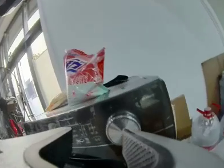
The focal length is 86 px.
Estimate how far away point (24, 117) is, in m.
2.172
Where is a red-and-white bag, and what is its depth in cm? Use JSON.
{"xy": [85, 73], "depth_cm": 28.2}
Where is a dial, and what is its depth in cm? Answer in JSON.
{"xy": [123, 126], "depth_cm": 15.2}
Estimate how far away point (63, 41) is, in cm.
102.2
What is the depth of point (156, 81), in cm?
14.6
